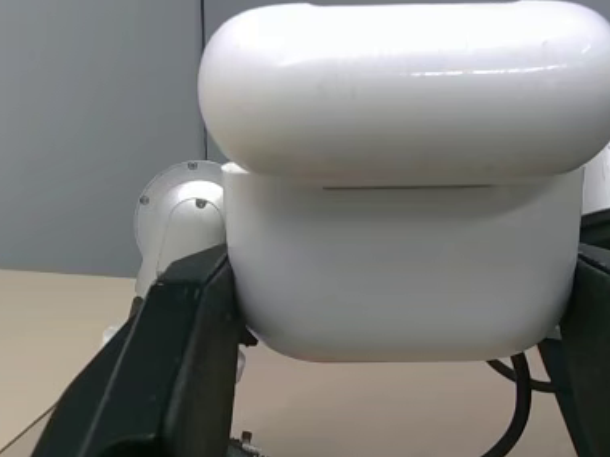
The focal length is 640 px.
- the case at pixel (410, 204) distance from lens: 8.3 centimeters.
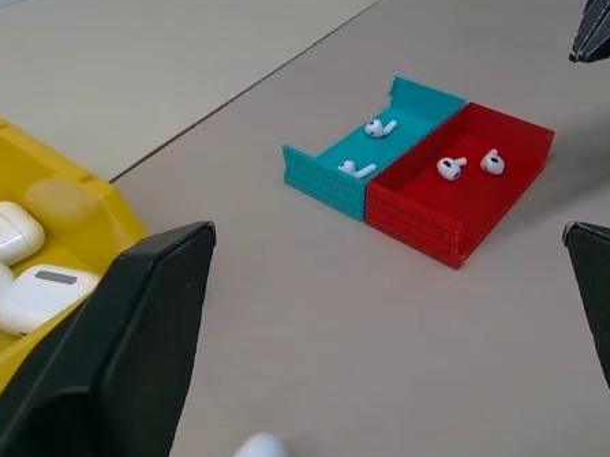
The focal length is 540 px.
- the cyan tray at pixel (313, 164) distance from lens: 36.4 centimeters.
